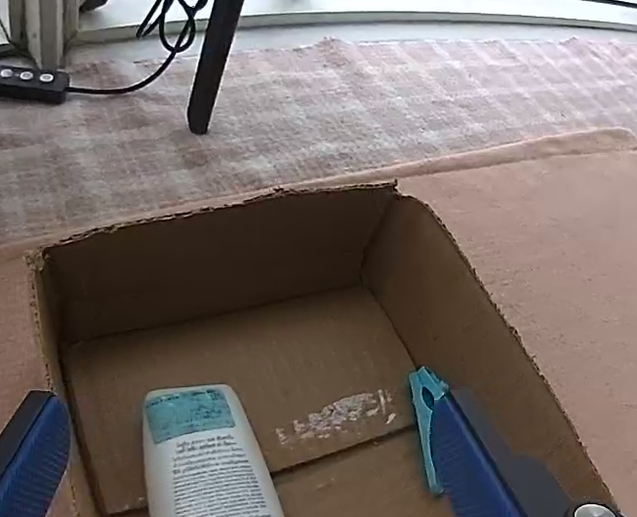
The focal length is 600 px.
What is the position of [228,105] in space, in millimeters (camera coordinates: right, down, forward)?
(-57, -98, 374)

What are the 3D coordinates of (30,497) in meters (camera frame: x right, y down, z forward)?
(-0.047, 0.041, 0.087)

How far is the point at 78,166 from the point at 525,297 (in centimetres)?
26.2

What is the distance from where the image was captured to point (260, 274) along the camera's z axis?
10.20 inches

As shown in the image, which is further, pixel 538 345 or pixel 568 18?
pixel 568 18

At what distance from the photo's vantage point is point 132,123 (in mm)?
341

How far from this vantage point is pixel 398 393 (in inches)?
10.31

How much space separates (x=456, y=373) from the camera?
25.2 centimetres

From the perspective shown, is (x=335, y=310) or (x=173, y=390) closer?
(x=173, y=390)

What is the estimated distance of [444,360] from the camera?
0.258m

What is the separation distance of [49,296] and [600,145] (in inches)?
17.54

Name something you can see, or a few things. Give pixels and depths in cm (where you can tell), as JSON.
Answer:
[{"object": "open cardboard box", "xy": [215, 216], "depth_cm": 22.6}, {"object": "peg", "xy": [423, 421]}]

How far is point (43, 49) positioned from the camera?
34.1 cm

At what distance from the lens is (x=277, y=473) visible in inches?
8.89

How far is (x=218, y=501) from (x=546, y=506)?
0.133 metres

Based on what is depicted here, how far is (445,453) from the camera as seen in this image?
0.348 ft

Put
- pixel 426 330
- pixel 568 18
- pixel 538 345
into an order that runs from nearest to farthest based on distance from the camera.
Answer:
pixel 426 330 < pixel 538 345 < pixel 568 18

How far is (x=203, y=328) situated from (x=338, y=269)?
6.9cm
